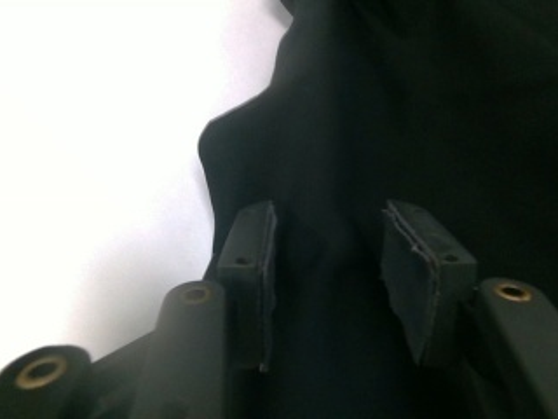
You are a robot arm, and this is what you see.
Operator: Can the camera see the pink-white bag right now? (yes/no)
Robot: No
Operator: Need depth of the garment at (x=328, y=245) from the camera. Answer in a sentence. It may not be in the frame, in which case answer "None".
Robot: It's about 13.1 centimetres away.
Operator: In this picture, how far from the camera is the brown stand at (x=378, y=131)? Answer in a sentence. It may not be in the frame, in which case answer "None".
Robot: None
